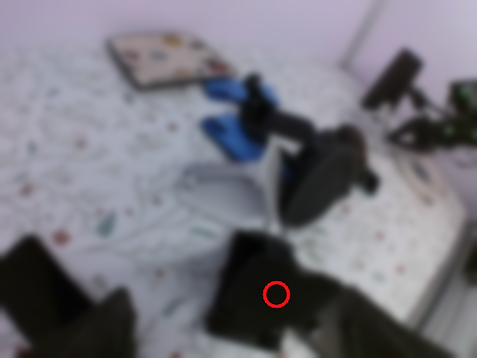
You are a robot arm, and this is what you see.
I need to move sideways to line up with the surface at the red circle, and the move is 1.1 inches right.
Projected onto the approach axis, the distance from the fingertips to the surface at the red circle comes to 1.9 inches.
